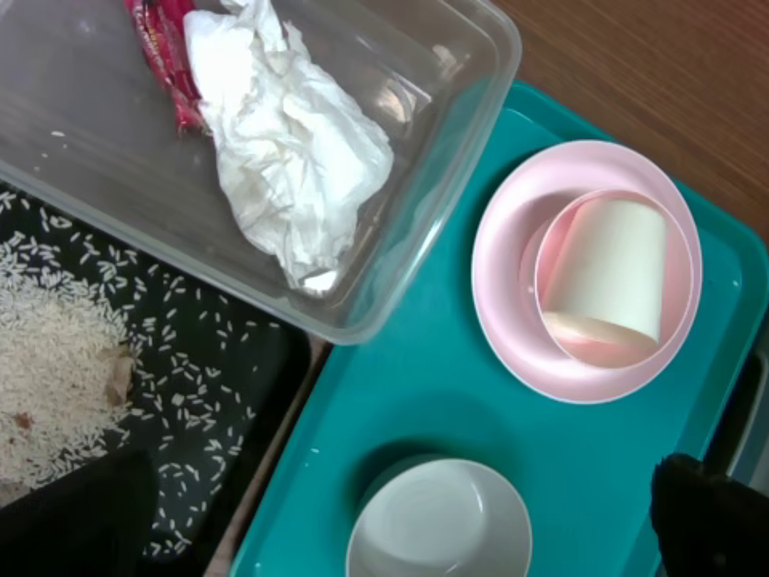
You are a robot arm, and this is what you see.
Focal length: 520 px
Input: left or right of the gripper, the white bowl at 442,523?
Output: right
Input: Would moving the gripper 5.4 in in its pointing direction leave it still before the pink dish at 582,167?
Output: yes
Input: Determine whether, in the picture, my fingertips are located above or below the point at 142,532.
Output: above
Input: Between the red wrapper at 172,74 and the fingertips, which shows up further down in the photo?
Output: the fingertips
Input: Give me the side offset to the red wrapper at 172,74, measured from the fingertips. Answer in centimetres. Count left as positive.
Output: 12.6
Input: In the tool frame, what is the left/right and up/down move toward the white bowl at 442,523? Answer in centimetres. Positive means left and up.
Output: (-2.6, -23.8)
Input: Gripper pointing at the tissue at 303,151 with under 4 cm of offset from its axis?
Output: no
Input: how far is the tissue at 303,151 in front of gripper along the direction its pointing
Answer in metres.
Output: 0.230
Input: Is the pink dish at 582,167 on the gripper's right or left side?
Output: right
